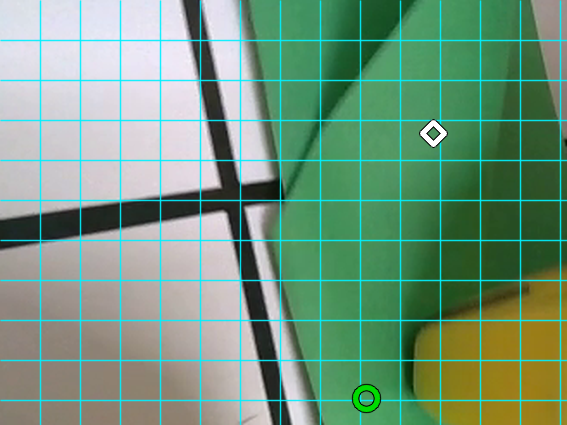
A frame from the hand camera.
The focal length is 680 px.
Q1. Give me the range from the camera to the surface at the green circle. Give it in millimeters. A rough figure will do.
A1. 121 mm

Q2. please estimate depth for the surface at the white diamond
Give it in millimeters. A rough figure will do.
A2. 140 mm

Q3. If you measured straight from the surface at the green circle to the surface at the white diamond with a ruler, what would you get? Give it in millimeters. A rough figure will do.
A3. 55 mm

